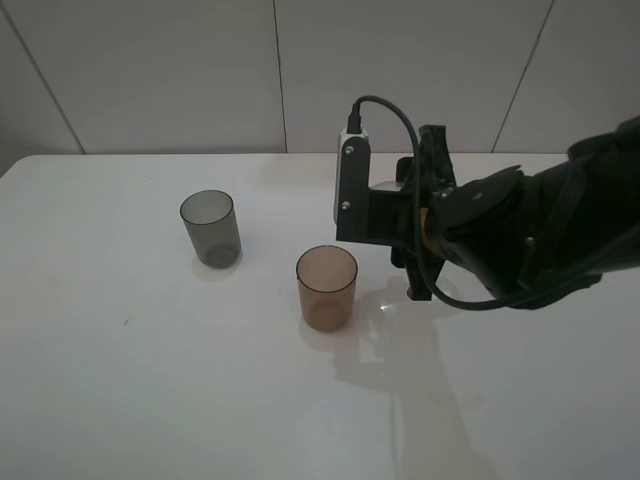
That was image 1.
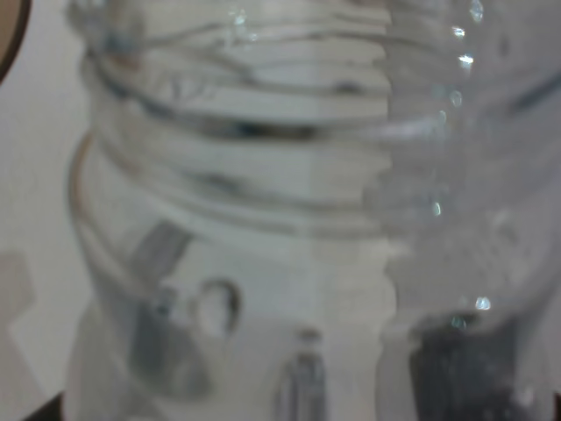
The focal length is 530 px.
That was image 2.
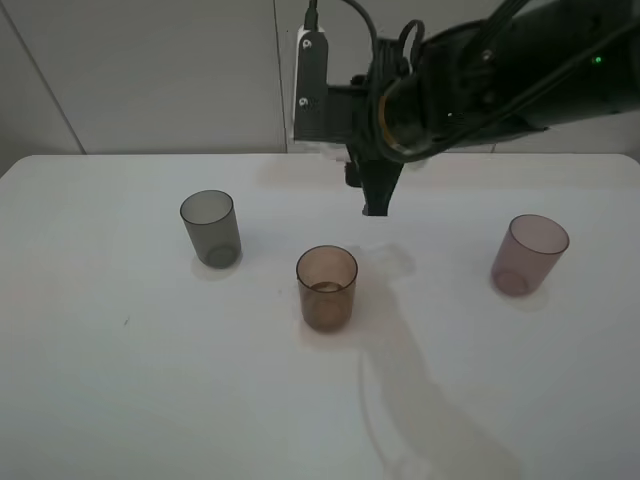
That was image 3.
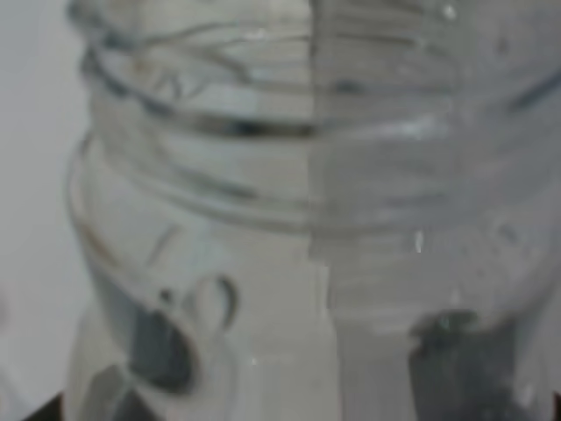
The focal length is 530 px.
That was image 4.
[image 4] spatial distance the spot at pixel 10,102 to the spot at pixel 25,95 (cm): 0.8
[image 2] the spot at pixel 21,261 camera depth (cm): 21.9
